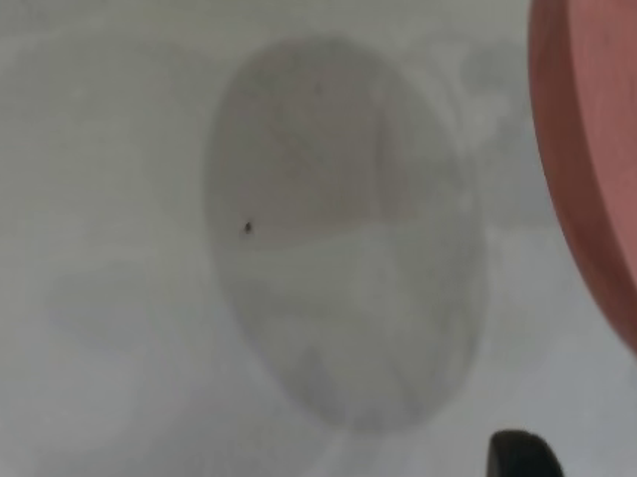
Q1. Need depth of the spot at (292, 340) from the camera.
[A] 24.3 cm
[B] 41.5 cm
A1. B

Q2. Camera distance of the spot at (625, 308)?
[A] 28.3 cm
[B] 40.8 cm
[C] 19.6 cm
[D] 13.5 cm
A2. A

Q3. As seen in the photo, which lies farther from the camera: the spot at (16, 122) or the spot at (370, 343)?
[A] the spot at (16, 122)
[B] the spot at (370, 343)
A3. B

Q4. From the camera's point of view, how much farther is the spot at (336, 184) than the spot at (136, 343)?
[A] 20.0 cm
[B] 4.9 cm
[C] 9.9 cm
[D] 2.4 cm
A4. C

Q5. How long would a straight line from the spot at (292, 340) to the spot at (16, 122) be?
[A] 15.1 cm
[B] 70.4 cm
[C] 32.6 cm
[D] 152.2 cm
A5. A

